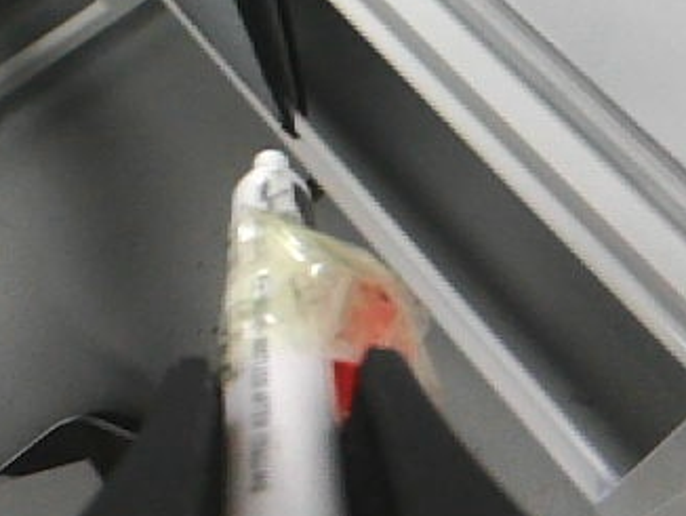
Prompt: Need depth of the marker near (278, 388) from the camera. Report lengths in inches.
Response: Roughly 4.4 in from the viewpoint.

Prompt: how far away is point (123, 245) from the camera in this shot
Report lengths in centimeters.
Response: That's 121.8 cm.

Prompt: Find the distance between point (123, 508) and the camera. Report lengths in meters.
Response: Looks like 0.084 m.

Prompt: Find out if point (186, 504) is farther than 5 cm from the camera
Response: Yes

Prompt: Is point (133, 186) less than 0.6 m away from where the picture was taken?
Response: No

